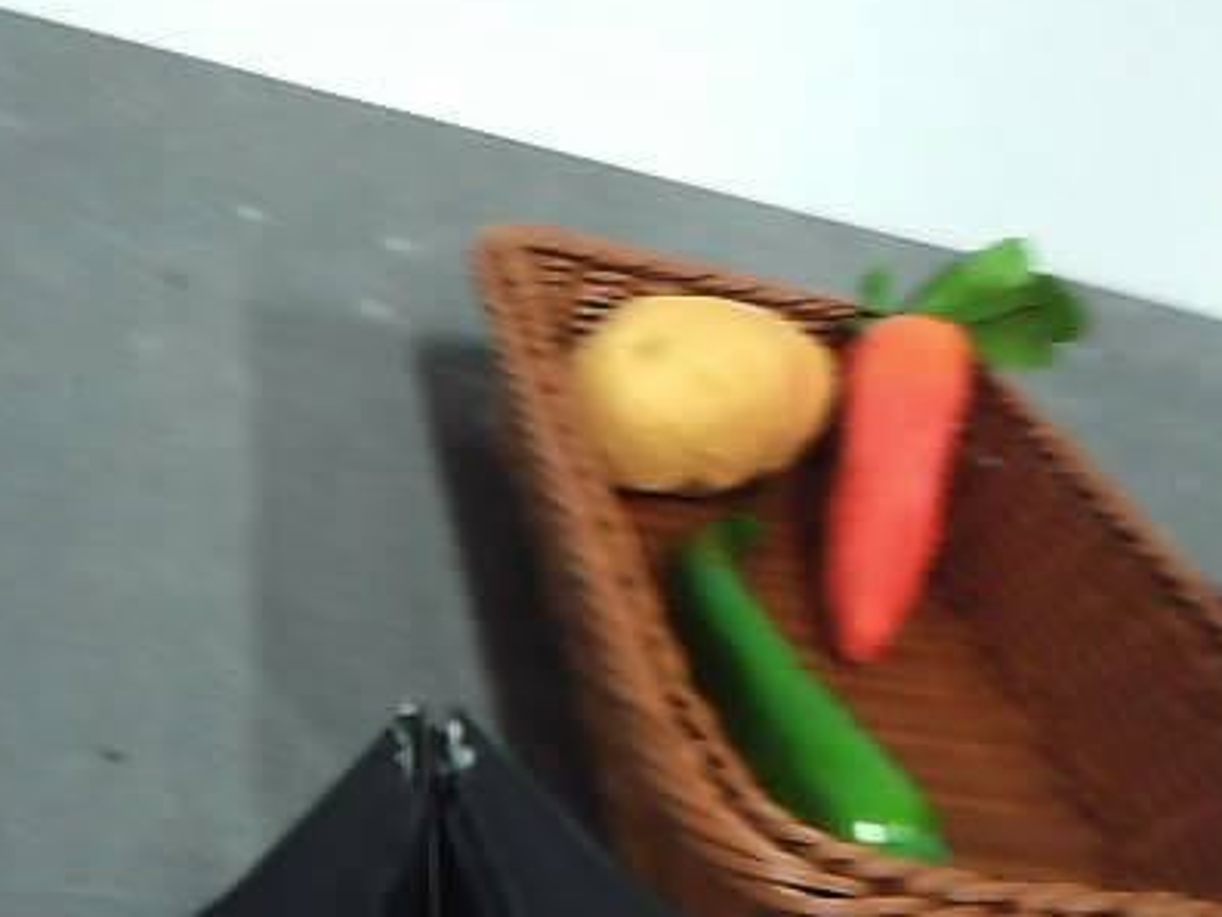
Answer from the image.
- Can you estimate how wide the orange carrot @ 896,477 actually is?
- approx. 3.4 cm
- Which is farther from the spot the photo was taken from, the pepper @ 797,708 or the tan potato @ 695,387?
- the tan potato
